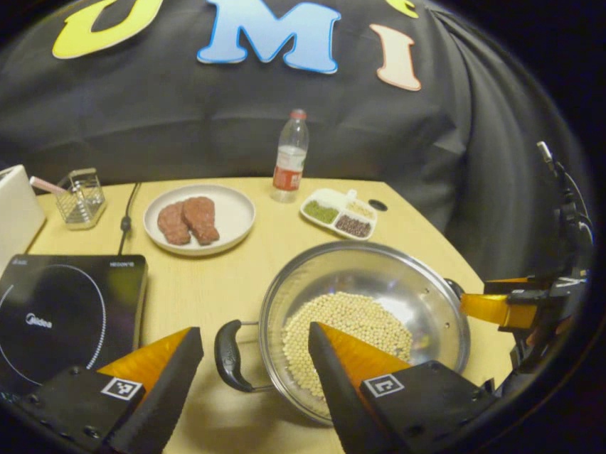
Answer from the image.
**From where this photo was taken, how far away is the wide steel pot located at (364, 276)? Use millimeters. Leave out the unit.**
336

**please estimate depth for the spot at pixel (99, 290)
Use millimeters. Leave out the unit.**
182

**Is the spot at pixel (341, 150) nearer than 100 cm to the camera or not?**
yes

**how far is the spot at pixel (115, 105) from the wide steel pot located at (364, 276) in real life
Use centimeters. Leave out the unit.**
62.3

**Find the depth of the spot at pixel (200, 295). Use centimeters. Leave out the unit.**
28.6

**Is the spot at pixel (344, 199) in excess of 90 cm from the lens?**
no

